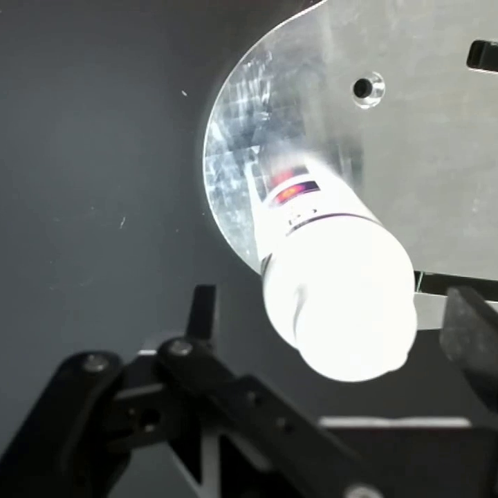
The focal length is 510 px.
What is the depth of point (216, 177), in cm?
24.6
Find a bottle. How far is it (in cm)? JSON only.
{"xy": [344, 291], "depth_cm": 16.5}
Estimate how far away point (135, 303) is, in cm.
28.9
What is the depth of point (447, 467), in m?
0.086
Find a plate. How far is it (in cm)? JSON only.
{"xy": [453, 172], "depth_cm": 24.6}
